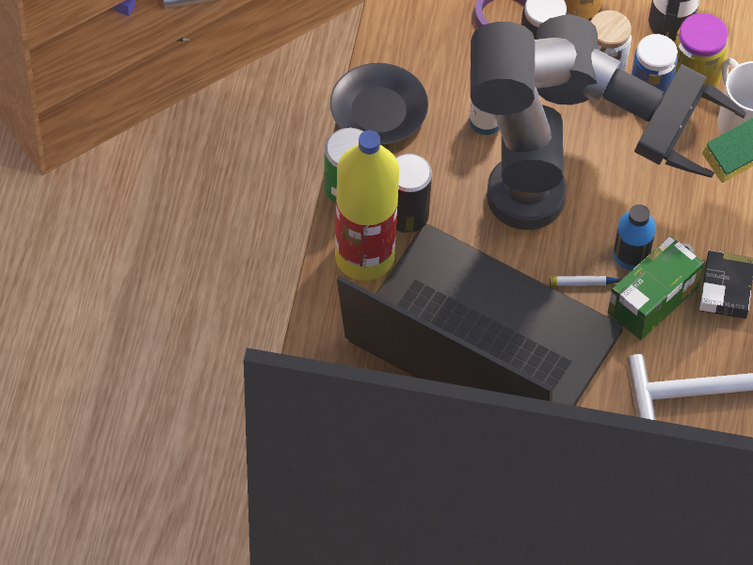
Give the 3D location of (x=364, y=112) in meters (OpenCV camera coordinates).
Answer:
(-0.018, -0.259, 4.341)

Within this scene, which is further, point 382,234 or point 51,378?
point 51,378

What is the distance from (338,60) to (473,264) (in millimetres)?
1422

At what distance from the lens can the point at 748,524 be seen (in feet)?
12.78

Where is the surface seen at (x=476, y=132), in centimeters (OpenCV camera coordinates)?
(15.3, -22.9, 433.2)

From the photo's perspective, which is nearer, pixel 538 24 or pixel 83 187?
pixel 538 24

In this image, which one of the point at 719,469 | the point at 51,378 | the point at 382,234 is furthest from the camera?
the point at 51,378

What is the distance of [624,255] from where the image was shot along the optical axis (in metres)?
4.19

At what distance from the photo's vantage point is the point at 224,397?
5.16 meters

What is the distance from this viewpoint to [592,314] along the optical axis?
4.16 metres

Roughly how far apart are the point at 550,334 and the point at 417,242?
0.25 metres

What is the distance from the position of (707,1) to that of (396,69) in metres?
0.51

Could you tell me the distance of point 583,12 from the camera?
4378mm

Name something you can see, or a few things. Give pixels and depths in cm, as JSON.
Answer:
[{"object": "box", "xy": [655, 287], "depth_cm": 411.6}, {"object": "marker", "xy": [582, 281], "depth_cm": 418.7}]

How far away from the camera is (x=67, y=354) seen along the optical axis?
5.20 meters

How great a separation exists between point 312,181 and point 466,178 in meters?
1.14

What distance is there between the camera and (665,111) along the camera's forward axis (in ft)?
13.53

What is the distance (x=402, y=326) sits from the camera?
12.991 feet
